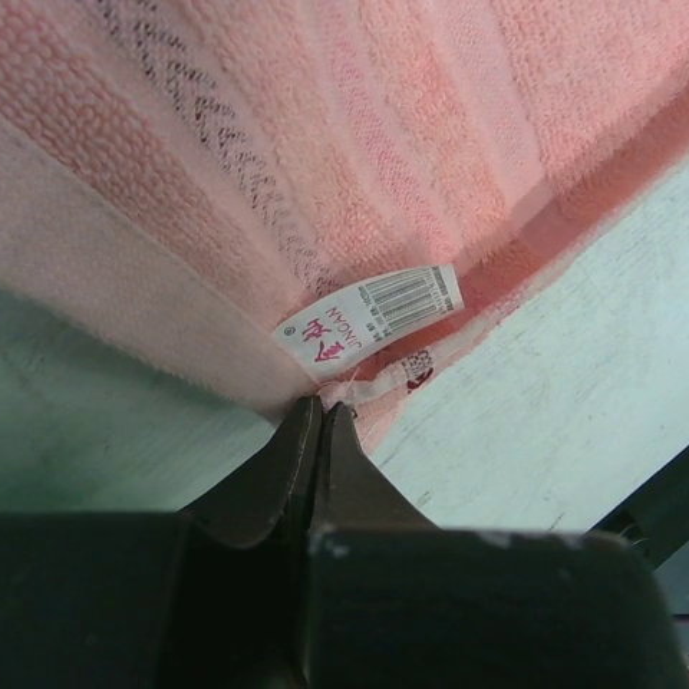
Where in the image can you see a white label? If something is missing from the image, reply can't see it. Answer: (372, 310)
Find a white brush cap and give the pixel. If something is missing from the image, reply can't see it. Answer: can't see it
